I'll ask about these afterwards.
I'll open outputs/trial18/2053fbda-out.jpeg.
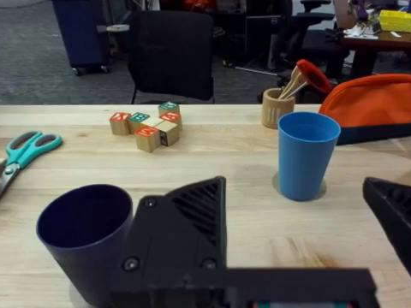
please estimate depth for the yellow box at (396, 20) 138.8 cm
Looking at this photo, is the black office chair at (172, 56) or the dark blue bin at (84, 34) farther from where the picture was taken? the dark blue bin
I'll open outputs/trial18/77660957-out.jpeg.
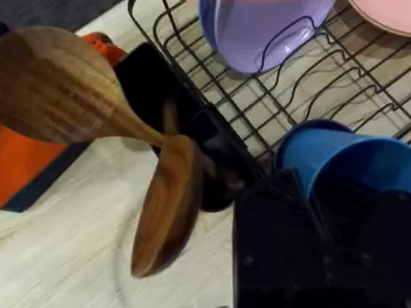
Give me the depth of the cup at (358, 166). 23.7 cm
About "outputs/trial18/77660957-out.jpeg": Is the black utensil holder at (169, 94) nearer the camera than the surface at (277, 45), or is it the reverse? the black utensil holder at (169, 94)
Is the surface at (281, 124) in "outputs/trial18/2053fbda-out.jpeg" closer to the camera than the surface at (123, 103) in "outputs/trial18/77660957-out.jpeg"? no
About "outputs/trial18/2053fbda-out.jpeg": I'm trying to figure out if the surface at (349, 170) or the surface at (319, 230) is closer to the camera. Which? the surface at (319, 230)
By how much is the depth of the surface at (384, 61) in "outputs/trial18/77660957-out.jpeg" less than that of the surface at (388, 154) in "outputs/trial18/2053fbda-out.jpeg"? 8.8 cm
